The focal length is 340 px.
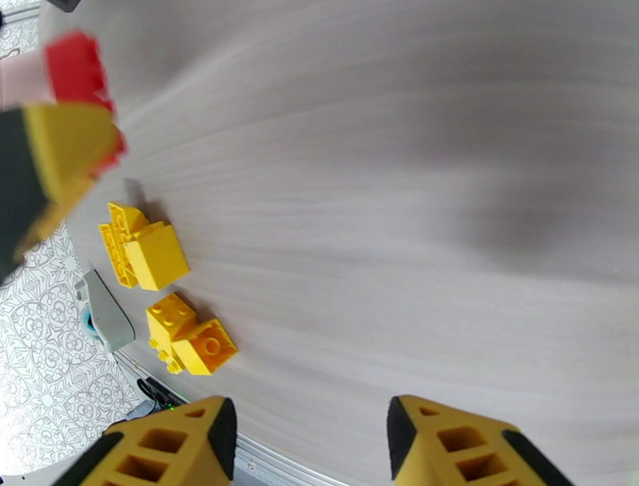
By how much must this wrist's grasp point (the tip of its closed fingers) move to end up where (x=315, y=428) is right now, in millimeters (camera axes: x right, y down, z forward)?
(-4, 93, 147)

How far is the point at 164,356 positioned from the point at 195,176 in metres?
0.20

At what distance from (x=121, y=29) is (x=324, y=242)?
23.1 cm

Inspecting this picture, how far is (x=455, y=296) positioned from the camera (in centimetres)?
13.0

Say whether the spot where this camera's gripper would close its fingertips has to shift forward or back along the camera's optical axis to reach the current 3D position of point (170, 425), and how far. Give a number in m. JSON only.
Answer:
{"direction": "back", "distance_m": 0.022}

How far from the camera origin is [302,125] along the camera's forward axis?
0.452ft

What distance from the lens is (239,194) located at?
0.577 feet

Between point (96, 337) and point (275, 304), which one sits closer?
point (275, 304)

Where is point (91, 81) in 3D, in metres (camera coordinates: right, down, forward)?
(-0.092, -0.067, 0.099)

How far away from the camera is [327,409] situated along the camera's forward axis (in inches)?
8.47

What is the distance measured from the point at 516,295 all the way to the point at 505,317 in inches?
0.47

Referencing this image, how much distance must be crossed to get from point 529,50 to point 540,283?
8.5 centimetres

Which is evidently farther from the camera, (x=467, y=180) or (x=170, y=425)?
(x=467, y=180)

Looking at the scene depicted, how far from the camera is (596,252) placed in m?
0.09

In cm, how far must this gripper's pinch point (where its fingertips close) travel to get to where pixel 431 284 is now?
7.2

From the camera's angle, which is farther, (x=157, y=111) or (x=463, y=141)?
(x=157, y=111)

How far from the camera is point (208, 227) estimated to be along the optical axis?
0.20m

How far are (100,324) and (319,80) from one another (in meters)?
0.42

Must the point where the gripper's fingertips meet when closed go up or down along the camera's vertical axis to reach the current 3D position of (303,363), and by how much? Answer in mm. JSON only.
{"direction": "down", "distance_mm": 25}

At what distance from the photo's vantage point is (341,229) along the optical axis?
149 mm

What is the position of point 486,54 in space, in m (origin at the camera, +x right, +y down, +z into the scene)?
(0.056, -0.064, 0.086)

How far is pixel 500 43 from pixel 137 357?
572 mm

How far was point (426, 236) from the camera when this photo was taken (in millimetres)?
127

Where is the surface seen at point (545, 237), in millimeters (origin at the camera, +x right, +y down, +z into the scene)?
(82, -3, 100)

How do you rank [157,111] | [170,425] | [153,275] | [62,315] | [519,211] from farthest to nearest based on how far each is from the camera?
1. [62,315]
2. [153,275]
3. [157,111]
4. [519,211]
5. [170,425]

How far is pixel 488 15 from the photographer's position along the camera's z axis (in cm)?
7.9

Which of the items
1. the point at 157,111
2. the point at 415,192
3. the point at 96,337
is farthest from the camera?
the point at 96,337
